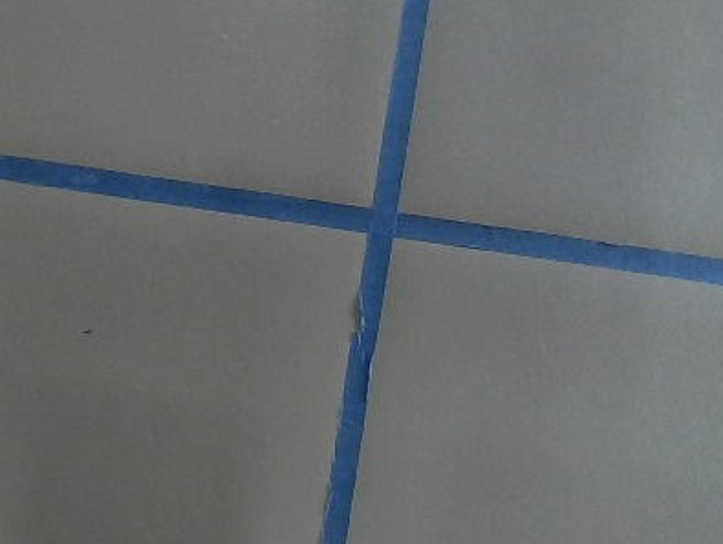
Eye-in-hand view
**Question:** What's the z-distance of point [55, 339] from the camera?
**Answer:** About 33.0 cm from the camera.

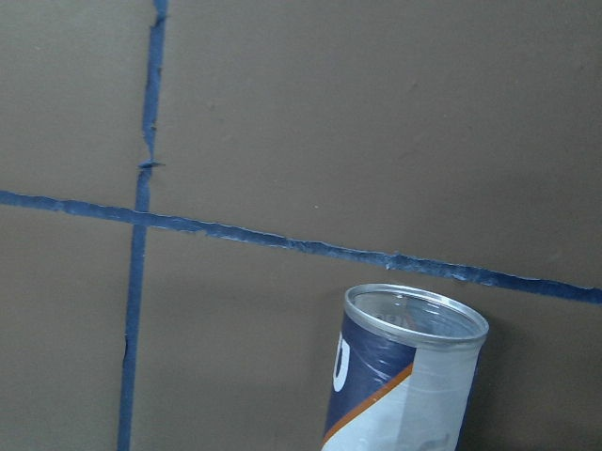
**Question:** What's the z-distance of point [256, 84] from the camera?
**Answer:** About 27.2 cm from the camera.

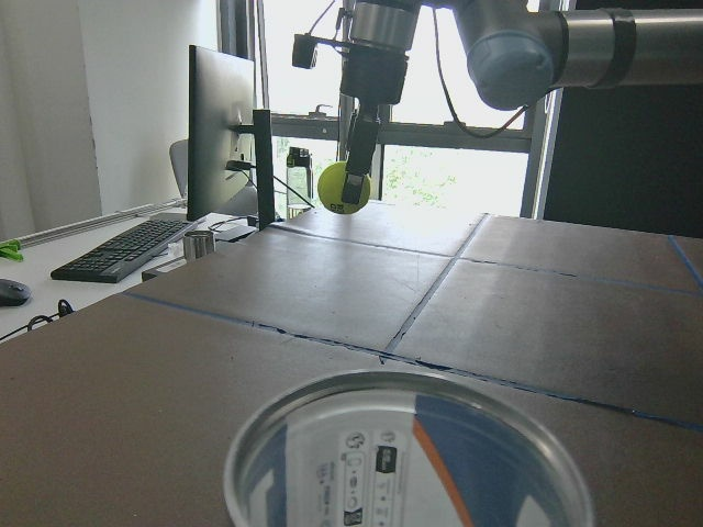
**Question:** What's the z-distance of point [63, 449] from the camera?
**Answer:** About 41.4 cm from the camera.

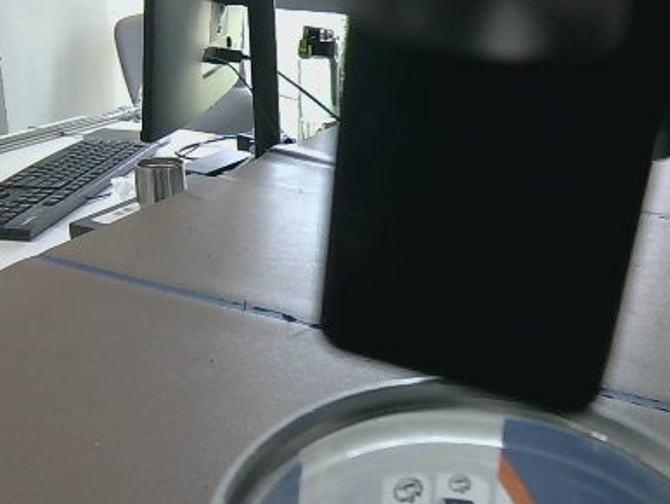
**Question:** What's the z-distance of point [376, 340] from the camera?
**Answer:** About 12.0 cm from the camera.

